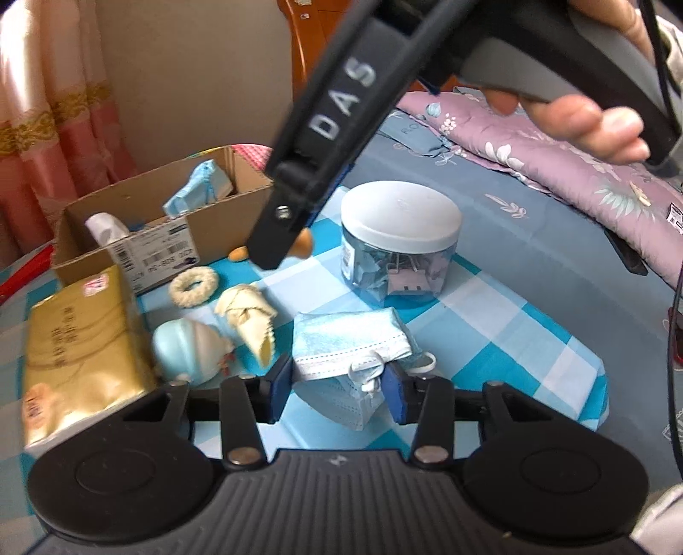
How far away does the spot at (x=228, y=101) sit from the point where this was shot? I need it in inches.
roughly 38.5 in
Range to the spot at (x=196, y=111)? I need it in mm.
roughly 929 mm
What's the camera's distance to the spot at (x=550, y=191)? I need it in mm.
roughly 688 mm
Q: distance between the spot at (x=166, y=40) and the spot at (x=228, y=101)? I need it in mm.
roughly 353 mm
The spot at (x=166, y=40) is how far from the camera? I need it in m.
roughly 0.692 m
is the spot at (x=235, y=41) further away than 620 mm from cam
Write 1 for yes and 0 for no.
1
